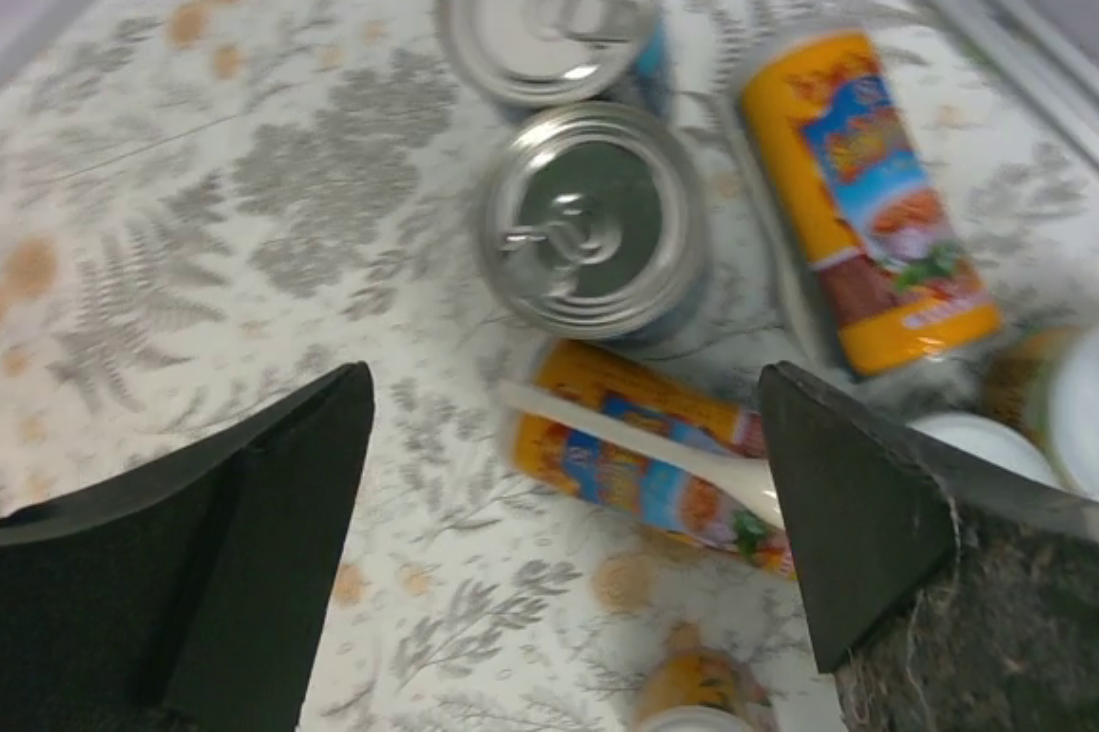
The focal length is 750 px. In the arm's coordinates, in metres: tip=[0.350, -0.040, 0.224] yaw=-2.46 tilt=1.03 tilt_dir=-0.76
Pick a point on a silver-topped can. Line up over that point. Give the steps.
Silver-topped can: pixel (591, 211)
Spot straight below the gripper: (655, 385)
Gap right in the picture ≈ -0.016 m
Gap up in the picture ≈ 0.062 m
Picture right, in the arm's axes = (cos(yaw), sin(yaw)) = (cos(-2.46), sin(-2.46)) = (-0.777, -0.630)
Picture up, in the arm's axes = (-sin(yaw), cos(yaw)) = (0.630, -0.777)
Move = gap right · picture right + gap up · picture up = -0.016 · (-0.777, -0.630) + 0.062 · (0.630, -0.777) = (0.051, -0.038) m
Goal = tip + move = (0.350, -0.040) + (0.051, -0.038) = (0.401, -0.078) m
Length of the move = √(0.051² + (-0.038)²) = 0.064 m
Lined up before the move (within 0.02 m)? 0.064 ≥ 0.02, so no
